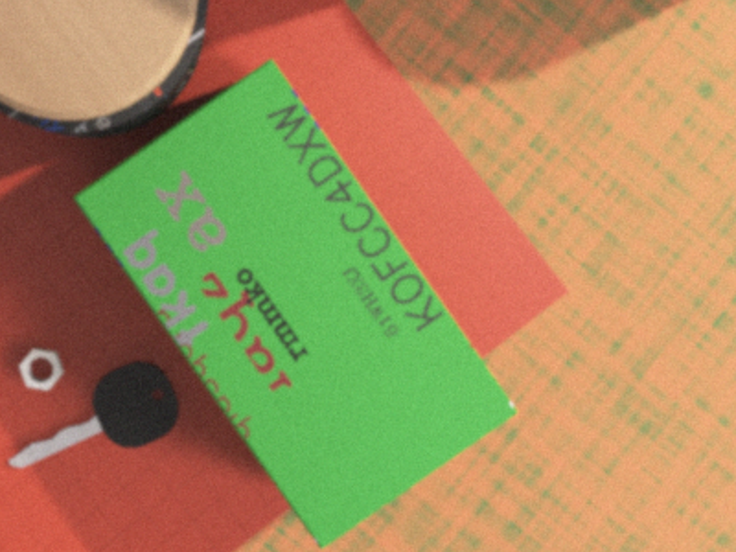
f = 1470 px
need distance point <722, 175> to the key at <118, 413>
Round it.
9 in

What's the z-distance of the box at <295, 304> from the camera? Round it.
17 in

Order point <722, 175> and point <284, 429> by distance to the camera: which is closest?
point <284, 429>

